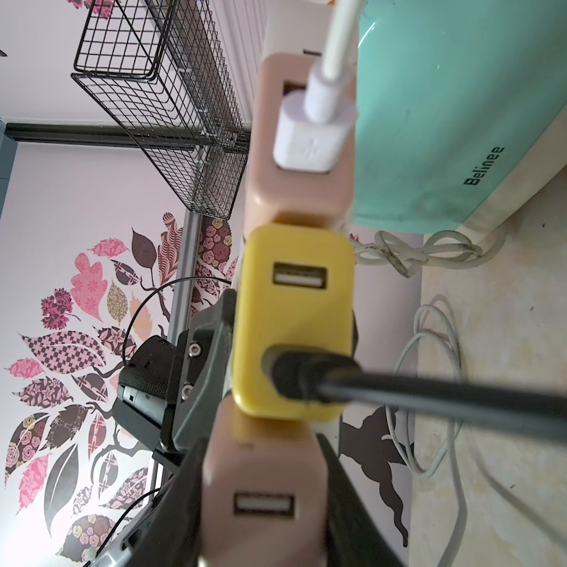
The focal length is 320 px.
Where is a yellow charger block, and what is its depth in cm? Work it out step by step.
Position in the image: (296, 296)
Endpoints: (236, 317), (352, 327)
Apparent span = √((352 − 236)² + (327 − 317)²) = 116 px
Actual span ≈ 2.7 cm
Distance from the camera = focal length × actual span ÷ apparent span = 320 × 2.7 ÷ 116 = 7.4 cm
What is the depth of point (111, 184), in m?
0.723
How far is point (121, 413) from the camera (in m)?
0.257
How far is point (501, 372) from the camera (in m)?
0.303
